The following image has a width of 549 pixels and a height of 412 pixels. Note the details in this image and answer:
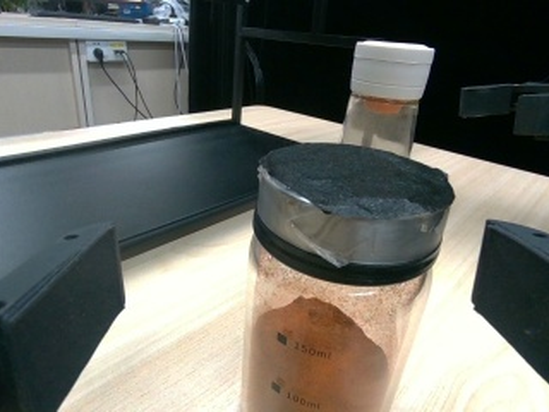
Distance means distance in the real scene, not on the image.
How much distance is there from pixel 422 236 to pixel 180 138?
42.9 cm

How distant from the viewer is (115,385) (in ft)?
0.514

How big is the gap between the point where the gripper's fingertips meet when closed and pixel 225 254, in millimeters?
152

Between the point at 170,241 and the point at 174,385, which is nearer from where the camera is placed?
the point at 174,385

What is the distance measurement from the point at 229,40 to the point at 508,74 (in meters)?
0.904

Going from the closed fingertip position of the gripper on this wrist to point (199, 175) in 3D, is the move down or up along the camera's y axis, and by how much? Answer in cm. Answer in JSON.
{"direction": "up", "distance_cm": 3.6}

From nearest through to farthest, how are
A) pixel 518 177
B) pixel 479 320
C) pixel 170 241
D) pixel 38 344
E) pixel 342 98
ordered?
pixel 38 344 → pixel 479 320 → pixel 170 241 → pixel 518 177 → pixel 342 98

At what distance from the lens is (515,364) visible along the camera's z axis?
191 millimetres

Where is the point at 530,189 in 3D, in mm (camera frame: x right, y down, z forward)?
(308, -20, 451)

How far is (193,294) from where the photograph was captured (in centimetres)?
21.5

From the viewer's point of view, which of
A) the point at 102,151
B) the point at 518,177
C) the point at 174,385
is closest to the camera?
the point at 174,385

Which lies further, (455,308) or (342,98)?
(342,98)

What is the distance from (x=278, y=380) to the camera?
0.113 m

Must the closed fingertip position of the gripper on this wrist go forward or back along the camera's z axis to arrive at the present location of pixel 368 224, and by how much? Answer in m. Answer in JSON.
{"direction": "back", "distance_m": 0.028}

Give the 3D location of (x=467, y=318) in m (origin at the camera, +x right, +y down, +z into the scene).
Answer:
(0.114, 0.066, 0.221)

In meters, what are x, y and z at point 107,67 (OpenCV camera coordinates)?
(-0.707, -0.584, 1.544)

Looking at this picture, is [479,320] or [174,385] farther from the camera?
[479,320]

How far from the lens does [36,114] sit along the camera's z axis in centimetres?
141.8

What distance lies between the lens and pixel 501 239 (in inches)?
3.38

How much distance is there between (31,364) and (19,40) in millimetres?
1648

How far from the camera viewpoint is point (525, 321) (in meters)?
0.079

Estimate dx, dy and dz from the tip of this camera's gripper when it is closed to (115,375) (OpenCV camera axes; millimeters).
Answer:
(-78, 68, 48)

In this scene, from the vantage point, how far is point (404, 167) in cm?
11.5

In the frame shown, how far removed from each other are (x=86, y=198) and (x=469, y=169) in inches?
18.00

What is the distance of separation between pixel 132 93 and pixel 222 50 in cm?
53.8

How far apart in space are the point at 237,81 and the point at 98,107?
1286 mm

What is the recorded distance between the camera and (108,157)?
392 millimetres
